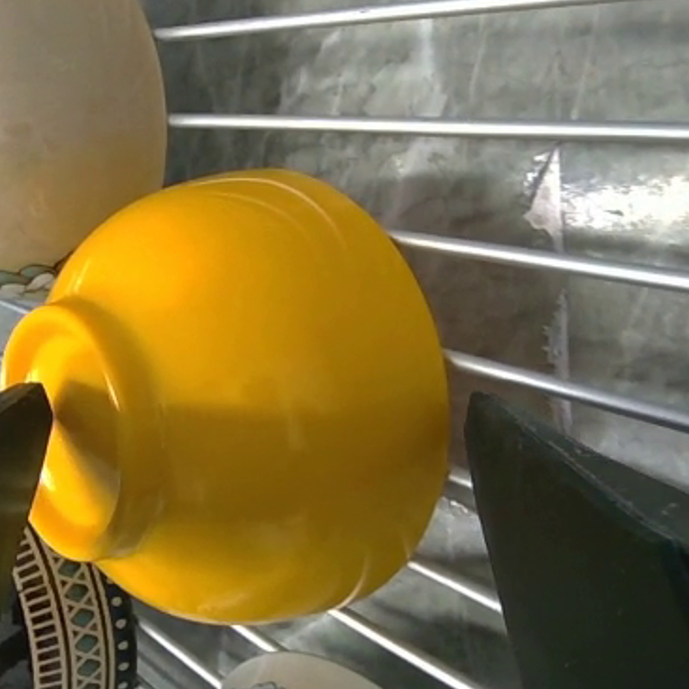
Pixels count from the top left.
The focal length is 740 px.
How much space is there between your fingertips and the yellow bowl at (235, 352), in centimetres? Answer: Approx. 1.7 cm
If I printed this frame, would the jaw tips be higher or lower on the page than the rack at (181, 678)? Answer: Higher
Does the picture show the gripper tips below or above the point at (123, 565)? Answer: Above
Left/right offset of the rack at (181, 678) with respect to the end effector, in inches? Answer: Left: 1.5 in
